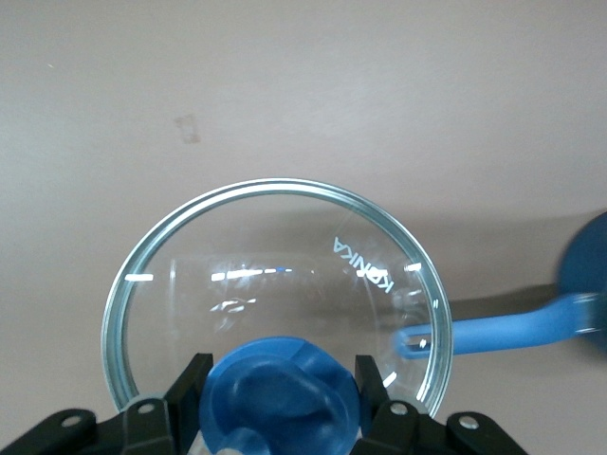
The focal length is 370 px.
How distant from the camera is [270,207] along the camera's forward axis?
12.48 inches

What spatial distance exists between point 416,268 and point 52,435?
0.157 metres

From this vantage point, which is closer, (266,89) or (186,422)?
(186,422)

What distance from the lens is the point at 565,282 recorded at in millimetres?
360

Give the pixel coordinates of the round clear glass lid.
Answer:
[274,284]

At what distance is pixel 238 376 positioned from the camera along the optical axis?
5.33 inches

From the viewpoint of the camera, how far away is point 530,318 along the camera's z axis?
0.970ft

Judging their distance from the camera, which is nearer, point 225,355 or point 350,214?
point 225,355

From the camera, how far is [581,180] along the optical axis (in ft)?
1.177

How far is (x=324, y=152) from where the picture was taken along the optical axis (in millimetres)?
376

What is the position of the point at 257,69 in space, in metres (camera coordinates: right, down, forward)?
(-0.049, -0.163, 0.367)

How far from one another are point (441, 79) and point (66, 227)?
43.4 cm

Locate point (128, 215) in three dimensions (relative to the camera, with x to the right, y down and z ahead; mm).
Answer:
(-198, -18, 408)

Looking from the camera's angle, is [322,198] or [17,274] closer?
[322,198]

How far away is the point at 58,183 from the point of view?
408 mm

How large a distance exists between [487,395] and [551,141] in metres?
0.279

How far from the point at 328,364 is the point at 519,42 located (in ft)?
1.180

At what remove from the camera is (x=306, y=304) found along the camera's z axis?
320 millimetres
